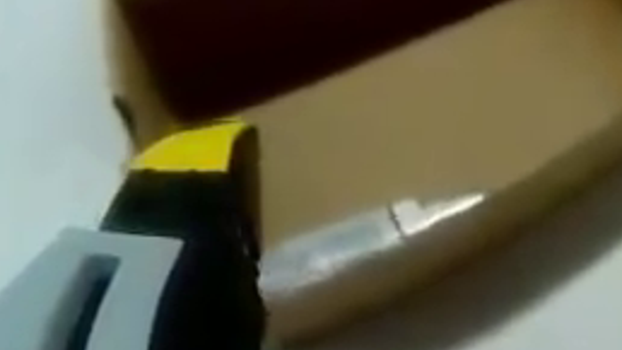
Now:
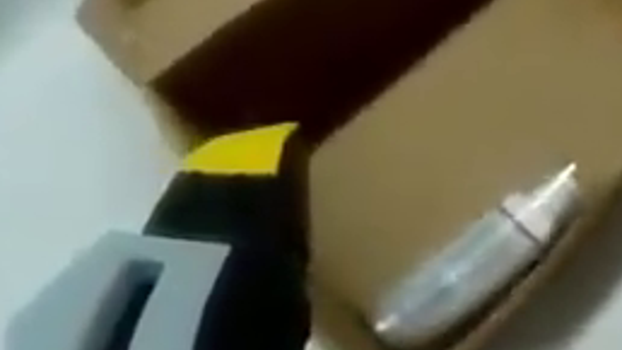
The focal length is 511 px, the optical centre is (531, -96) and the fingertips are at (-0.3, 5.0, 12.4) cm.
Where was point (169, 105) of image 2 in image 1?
[127, 14]
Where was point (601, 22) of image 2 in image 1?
[585, 62]
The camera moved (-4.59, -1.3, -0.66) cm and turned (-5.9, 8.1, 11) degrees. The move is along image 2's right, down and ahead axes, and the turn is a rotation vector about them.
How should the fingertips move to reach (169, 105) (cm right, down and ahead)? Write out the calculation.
Match in image 1: (127, 14)
Lens distortion: too large to triangulate
Estimated depth ≈ 16.1 cm
Right of the camera ≈ -15.0 cm
Down from the camera ≈ 8.3 cm
Offset = (right, down, depth) − fingertips = (-15.0, 8.3, 16.1) − (-0.3, 5.0, 12.4) = (-14.7, 3.3, 3.7) cm
Would closing now pinch that exact spot? no
